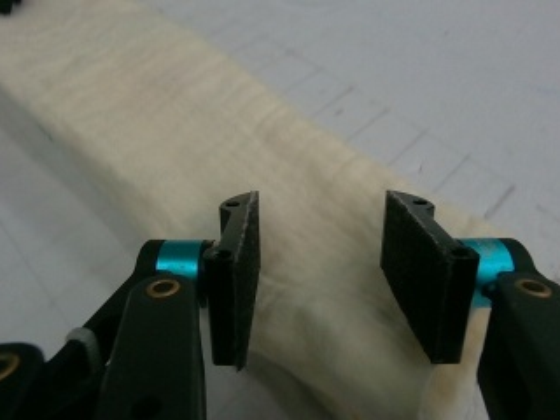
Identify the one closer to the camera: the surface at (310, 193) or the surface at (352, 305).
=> the surface at (352, 305)
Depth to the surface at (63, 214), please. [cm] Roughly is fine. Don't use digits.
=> fourteen centimetres
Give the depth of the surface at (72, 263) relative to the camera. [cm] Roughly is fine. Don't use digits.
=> twelve centimetres
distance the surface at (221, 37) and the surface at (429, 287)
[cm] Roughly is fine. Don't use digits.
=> seventeen centimetres
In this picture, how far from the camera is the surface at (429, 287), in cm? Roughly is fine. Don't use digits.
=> eight centimetres
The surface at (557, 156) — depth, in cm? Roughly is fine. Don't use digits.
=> fifteen centimetres
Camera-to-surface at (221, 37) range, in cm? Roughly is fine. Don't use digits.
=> twenty centimetres
